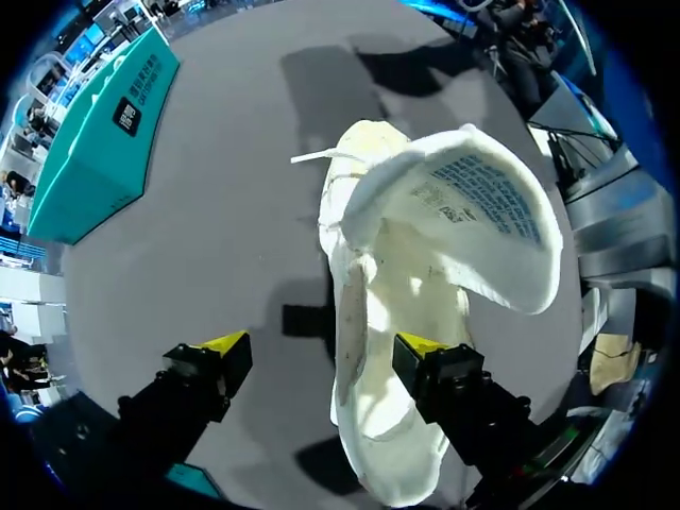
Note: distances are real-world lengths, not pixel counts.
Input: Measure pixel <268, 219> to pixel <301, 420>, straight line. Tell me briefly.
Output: approx 20.2 cm
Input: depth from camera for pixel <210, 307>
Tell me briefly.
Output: The depth is 19.7 cm.
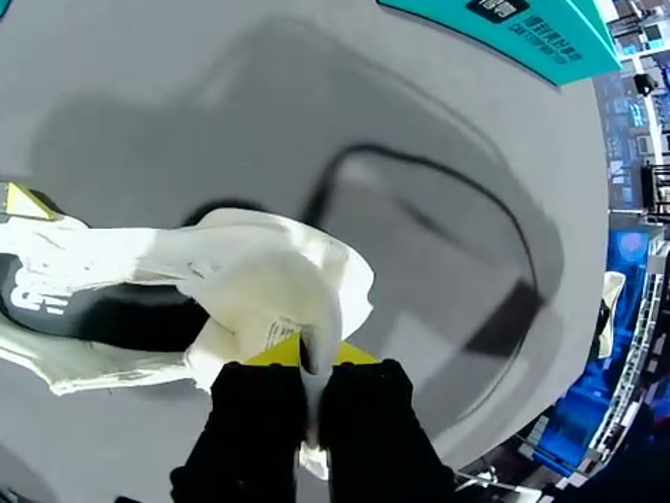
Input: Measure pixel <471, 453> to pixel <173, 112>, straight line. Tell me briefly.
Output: approx 56.9 cm
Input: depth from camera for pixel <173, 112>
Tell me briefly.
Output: The depth is 17.7 cm.
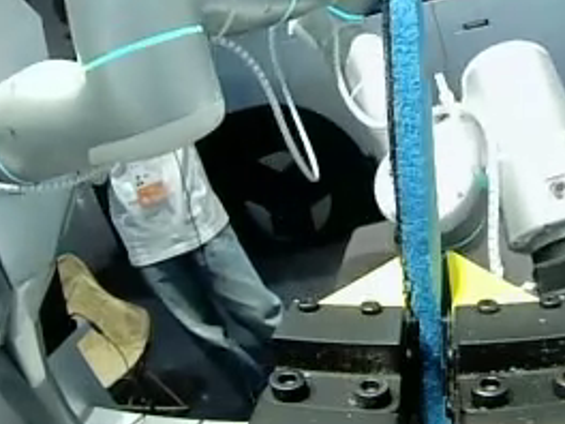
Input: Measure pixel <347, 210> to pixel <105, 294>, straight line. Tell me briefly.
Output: approx 164.2 cm
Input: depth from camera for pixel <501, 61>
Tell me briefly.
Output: The depth is 35.0 cm.
